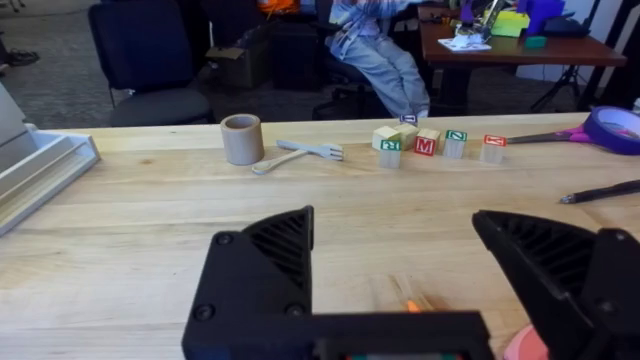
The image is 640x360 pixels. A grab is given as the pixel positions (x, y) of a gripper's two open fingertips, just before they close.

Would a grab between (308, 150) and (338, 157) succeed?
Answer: No

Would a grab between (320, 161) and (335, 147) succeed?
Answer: Yes

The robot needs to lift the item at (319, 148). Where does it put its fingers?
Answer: [[313, 162], [320, 143]]

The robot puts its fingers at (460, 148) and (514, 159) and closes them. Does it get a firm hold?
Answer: No

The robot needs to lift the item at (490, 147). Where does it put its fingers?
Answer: [[472, 150], [509, 157]]

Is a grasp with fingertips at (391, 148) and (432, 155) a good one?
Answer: No

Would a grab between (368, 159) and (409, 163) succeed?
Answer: Yes

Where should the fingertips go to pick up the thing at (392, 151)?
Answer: [[372, 157], [406, 160]]

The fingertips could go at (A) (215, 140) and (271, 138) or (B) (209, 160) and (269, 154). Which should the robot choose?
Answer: A

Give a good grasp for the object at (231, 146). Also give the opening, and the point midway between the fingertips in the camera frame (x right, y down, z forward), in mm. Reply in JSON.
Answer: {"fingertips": [[216, 143], [268, 136]], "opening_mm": 80, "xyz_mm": [-114, -68, 562]}

